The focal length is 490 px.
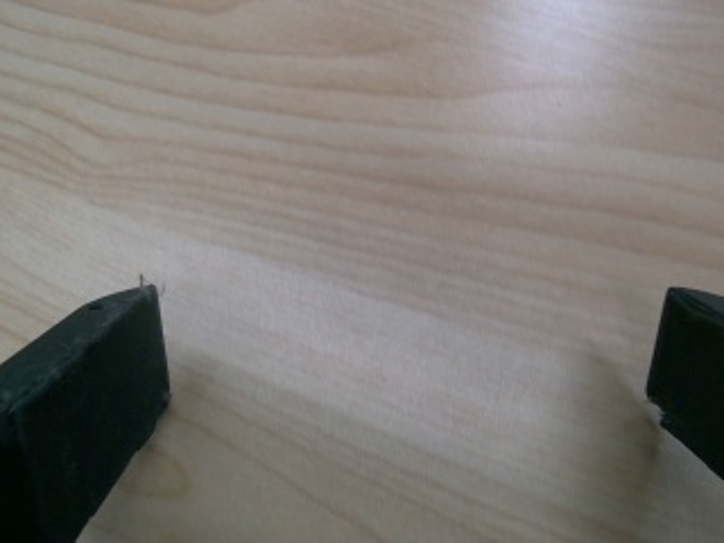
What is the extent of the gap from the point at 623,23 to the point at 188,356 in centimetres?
15.8

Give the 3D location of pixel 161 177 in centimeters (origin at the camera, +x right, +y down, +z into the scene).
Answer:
(-5.0, -2.3, 12.3)

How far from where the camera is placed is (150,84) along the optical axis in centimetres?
13.7

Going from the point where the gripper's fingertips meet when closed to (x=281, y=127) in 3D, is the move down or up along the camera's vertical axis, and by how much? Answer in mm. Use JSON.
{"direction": "up", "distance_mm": 47}

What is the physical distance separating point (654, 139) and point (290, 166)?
97 mm

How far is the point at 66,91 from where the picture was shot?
5.35 inches

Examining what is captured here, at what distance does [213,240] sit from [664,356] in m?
0.094

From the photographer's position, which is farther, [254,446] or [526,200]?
[526,200]

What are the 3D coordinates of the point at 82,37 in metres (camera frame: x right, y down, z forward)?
(-0.083, -0.070, 0.146)

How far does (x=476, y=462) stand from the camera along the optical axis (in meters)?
0.093

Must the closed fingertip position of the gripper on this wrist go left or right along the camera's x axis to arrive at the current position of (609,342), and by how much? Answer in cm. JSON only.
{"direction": "right", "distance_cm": 4.3}

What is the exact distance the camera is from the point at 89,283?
109mm

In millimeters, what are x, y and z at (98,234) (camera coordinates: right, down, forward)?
(-62, -9, 115)

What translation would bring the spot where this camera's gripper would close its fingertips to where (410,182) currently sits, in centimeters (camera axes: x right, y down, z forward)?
(0.2, -3.1, 1.0)

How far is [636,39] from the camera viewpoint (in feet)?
0.483

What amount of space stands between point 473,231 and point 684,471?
0.206ft

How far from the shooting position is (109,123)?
5.15 inches

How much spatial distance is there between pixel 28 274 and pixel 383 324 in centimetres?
8.1

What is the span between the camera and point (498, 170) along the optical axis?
0.407ft

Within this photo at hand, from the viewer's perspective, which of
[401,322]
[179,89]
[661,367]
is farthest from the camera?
[179,89]

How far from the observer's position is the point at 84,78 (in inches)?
5.44

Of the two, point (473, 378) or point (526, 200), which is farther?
point (526, 200)

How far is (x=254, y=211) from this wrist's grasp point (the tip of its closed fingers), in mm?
43

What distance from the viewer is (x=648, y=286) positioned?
0.110 m

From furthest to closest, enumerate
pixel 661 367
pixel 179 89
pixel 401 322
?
pixel 179 89
pixel 401 322
pixel 661 367

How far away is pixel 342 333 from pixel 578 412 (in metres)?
0.050

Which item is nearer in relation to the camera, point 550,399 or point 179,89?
point 550,399
